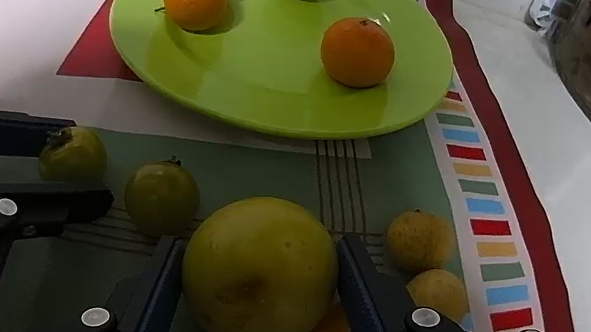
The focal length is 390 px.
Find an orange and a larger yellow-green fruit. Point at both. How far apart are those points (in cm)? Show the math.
Orange: at (356, 47), depth ~ 19.3 cm
Larger yellow-green fruit: at (259, 275), depth ~ 9.3 cm
Offset across the image ~ 9.7 cm
Depth offset = 19.3 - 9.3 = 10.0 cm
Straight-line distance = sqrt(offset across the image**2 + depth offset**2) = sqrt(9.7**2 + 10.0**2) = 13.9 cm
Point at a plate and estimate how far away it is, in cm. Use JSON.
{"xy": [252, 72], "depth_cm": 21.0}
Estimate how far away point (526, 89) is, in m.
0.26
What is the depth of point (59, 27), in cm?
23.0
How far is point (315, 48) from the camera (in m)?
0.23
